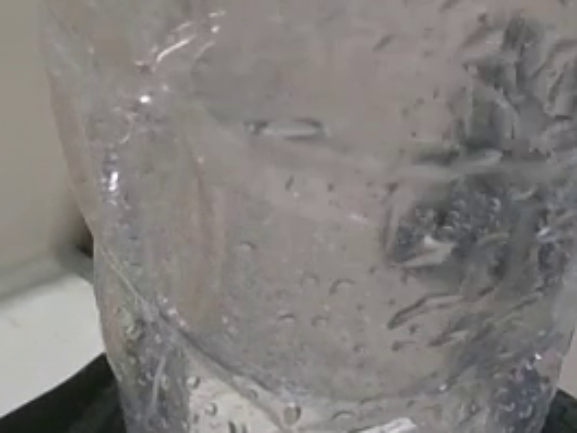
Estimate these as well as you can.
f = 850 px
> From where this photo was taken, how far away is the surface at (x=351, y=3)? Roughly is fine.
7cm
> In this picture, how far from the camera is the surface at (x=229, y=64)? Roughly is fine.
8cm
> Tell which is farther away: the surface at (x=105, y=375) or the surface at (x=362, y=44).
the surface at (x=105, y=375)
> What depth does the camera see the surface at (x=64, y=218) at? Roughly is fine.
92cm
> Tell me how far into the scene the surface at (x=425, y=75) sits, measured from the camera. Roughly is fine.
7cm
